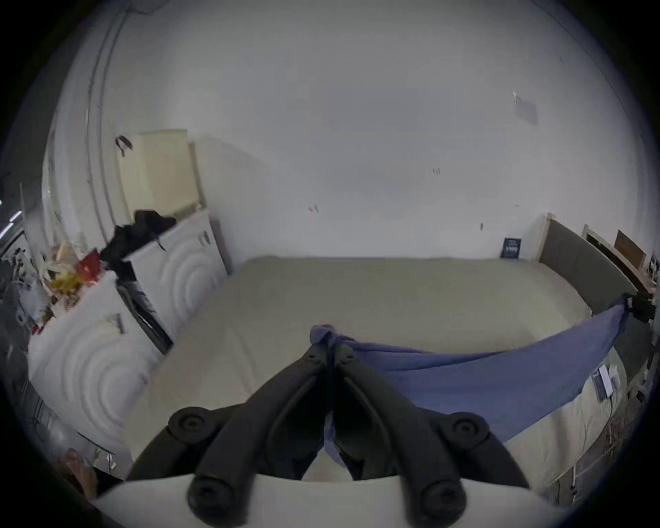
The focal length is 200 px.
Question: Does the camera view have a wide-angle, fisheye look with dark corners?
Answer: Yes, fisheye with dark corners

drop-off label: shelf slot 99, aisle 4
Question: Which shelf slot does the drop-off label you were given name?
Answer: Slot 99

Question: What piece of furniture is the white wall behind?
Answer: The bed

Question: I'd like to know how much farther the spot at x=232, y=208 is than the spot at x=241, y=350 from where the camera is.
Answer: Approximately 0.508 m

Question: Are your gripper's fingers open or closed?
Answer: Closed, or nearly so

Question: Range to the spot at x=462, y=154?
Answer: Approximately 0.756 m

